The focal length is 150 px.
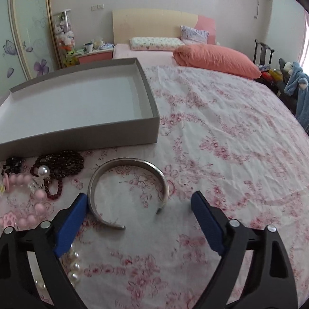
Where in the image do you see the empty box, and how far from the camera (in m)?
[64,140], 0.121 m

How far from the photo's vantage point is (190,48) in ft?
2.869

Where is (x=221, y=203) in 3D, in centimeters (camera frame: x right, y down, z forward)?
(6.1, 4.4, 11.9)

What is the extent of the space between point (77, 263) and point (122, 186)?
7.9cm

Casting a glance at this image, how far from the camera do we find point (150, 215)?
4.34 inches

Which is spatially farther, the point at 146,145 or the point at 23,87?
the point at 23,87

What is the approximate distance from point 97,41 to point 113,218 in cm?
218.6

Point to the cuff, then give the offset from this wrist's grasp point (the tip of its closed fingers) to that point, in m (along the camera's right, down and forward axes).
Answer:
(129, 190), offset (-0.010, -0.005, -0.007)

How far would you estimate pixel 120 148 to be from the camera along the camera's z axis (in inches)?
5.82

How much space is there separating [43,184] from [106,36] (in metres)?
2.186

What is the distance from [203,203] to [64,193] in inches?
4.63

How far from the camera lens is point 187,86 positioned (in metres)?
0.244

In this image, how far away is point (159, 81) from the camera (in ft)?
0.814

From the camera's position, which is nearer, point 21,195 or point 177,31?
point 21,195

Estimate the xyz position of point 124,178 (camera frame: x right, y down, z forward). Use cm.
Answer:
(-2.6, 2.2, 12.8)

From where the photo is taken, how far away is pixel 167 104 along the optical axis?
0.201 m

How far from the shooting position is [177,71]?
288 mm

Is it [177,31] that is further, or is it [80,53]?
[177,31]

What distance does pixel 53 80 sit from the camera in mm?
229
